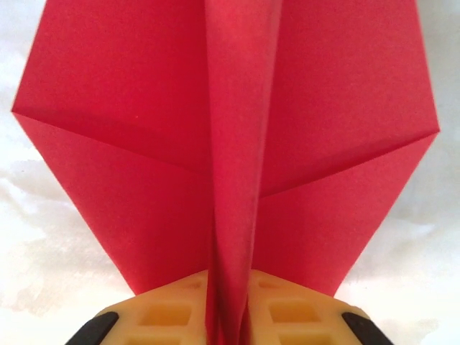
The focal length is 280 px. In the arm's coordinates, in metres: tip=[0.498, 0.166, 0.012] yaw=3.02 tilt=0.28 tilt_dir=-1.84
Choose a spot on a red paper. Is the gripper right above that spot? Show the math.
Red paper: at (173, 174)
Going straight down, the gripper lands at: (232, 282)
Error right in the image ~ -0.018 m
Error up in the image ~ 0.037 m
Image right, in the arm's axes = (cos(yaw), sin(yaw)) = (cos(3.02), sin(3.02)) = (-0.993, 0.121)
Image up, in the arm's axes = (-sin(yaw), cos(yaw)) = (-0.121, -0.993)
Move = error right * image right + error up * image up = -0.018 * (-0.993, 0.121) + 0.037 * (-0.121, -0.993) = (0.013, -0.039) m
Goal = tip + move = (0.498, 0.166) + (0.013, -0.039) = (0.511, 0.127) m
Distance to move = sqrt(0.013**2 + (-0.039)**2) = 0.041 m
Lined up (within 0.02 m)? 0.041 >= 0.02, so no
